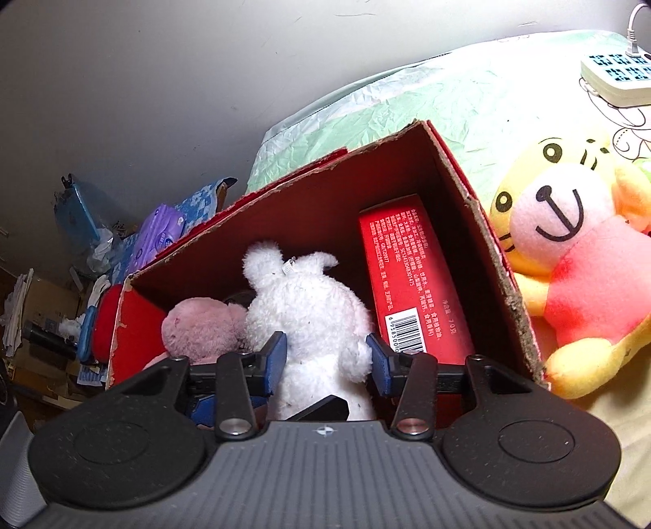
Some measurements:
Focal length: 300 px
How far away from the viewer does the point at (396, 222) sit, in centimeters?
18.2 centimeters
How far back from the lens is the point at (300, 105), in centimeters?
49.6 centimeters
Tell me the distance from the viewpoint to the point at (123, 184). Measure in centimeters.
66.3 centimeters
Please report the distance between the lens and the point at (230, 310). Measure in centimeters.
22.6 centimeters
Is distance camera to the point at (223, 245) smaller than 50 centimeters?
Yep
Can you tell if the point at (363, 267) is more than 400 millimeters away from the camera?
Nope
